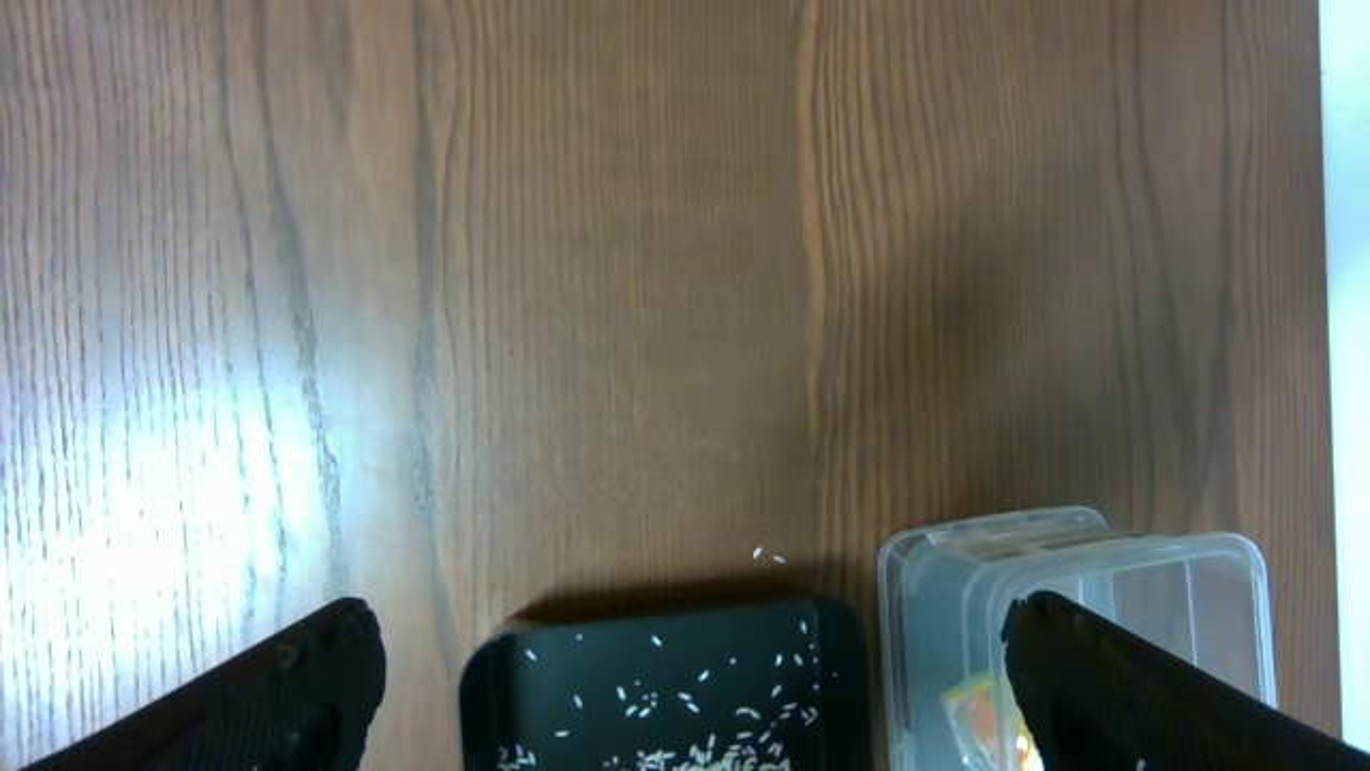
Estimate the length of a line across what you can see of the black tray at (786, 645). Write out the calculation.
Actual span ≈ 20.8 cm
Edges: (461, 684), (865, 684)
Apparent span = 865 - 461 = 404 px
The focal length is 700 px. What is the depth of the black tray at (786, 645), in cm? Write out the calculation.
Depth = focal length × actual span / apparent span = 700 × 20.8 / 404 = 36.0 cm
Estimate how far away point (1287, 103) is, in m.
0.435
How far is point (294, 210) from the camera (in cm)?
32.0
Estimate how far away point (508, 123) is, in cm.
33.9
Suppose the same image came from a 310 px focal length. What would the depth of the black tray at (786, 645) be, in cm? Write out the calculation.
Depth = focal length × actual span / apparent span = 310 × 20.8 / 404 = 16.0 cm
